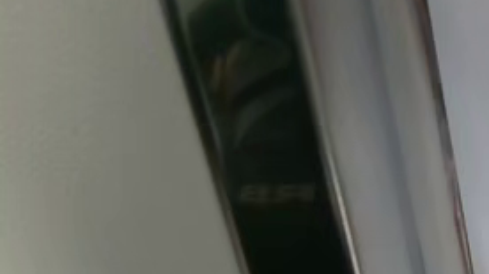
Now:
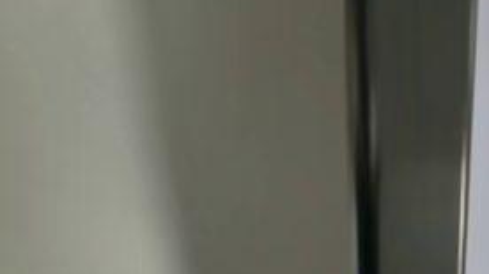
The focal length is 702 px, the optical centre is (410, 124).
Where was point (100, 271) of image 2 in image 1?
out of view
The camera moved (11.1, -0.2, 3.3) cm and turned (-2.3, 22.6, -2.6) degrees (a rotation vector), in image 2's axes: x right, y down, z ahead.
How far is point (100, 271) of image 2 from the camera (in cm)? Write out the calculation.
Same point in image 1: out of view, so can't triangulate
Depth ≈ 11.3 cm
